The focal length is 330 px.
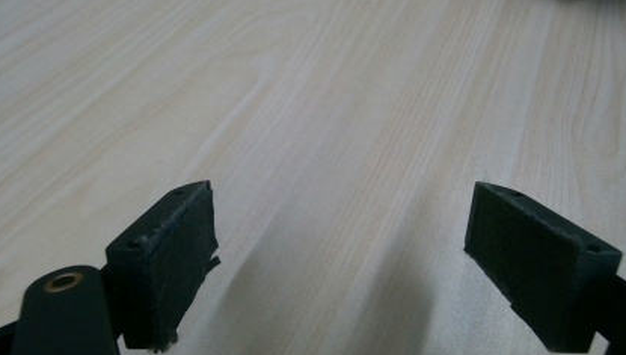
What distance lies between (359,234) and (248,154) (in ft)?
0.19

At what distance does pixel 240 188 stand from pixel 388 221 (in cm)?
6.0

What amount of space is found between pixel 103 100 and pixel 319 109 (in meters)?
0.10

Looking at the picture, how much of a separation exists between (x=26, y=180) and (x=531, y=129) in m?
0.22

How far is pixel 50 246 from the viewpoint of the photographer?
0.393ft

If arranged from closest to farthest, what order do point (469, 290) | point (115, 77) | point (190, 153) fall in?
point (469, 290) → point (190, 153) → point (115, 77)

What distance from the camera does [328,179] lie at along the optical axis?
0.14 meters

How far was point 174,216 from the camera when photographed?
74mm

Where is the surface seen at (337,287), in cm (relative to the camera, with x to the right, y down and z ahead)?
(0.8, 3.9, 11.5)

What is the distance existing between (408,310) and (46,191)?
0.15 meters

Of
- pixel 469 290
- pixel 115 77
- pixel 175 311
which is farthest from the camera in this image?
pixel 115 77

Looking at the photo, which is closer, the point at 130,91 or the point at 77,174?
the point at 77,174

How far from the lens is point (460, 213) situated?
0.426ft

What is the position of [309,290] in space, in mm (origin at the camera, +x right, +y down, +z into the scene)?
(-1, 40, 114)

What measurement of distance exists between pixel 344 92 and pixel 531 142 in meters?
0.09

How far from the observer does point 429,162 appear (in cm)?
14.2

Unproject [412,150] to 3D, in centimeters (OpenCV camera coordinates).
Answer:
(4.4, -1.2, 14.4)

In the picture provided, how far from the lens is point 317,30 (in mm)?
183

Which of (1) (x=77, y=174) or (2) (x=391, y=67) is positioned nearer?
(1) (x=77, y=174)

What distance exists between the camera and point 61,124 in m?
0.15

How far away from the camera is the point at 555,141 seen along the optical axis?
0.15m

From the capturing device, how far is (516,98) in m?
0.16

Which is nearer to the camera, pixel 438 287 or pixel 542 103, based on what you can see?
pixel 438 287
